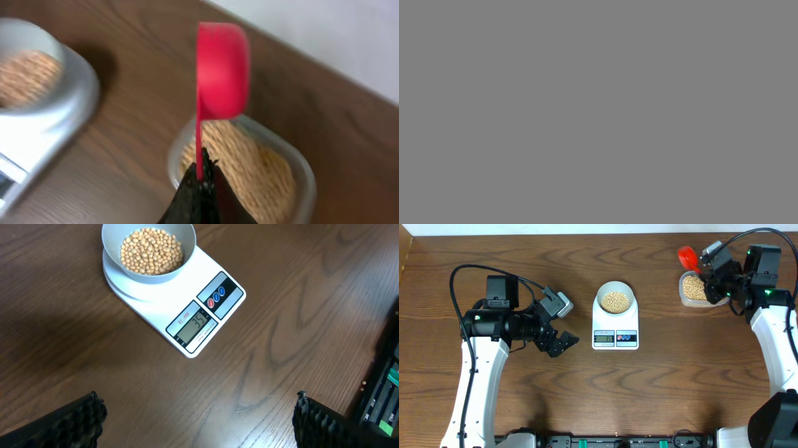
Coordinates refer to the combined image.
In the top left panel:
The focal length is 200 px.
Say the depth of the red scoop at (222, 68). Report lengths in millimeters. ~99 mm
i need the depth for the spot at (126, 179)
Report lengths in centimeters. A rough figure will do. ~28 cm
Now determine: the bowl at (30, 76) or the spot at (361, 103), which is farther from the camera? The spot at (361, 103)
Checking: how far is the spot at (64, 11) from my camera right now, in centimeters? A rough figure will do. ~36 cm
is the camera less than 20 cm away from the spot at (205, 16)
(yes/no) No
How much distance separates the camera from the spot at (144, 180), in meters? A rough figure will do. ~0.28 m
